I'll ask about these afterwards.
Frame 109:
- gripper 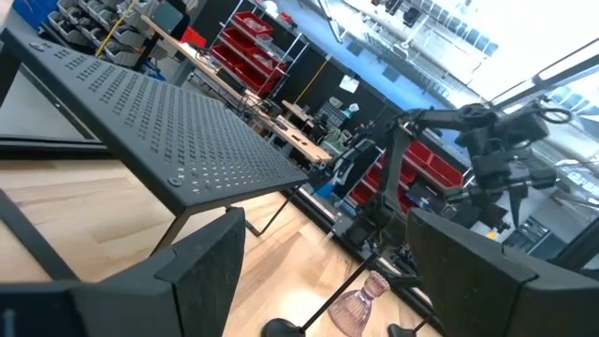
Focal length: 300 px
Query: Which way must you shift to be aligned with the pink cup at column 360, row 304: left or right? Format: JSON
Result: {"value": "right"}
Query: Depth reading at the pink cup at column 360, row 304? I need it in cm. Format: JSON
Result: {"value_cm": 46.4}
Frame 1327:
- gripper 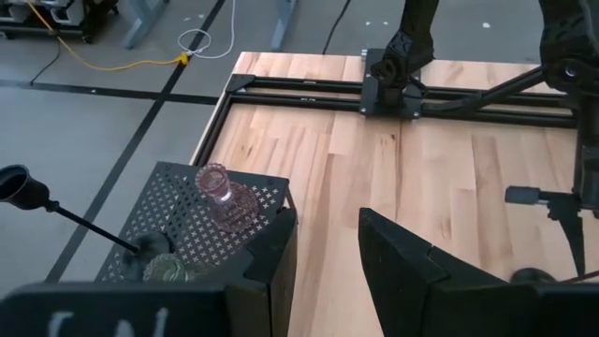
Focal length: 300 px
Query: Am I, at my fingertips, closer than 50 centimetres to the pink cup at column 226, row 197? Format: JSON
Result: {"value": true}
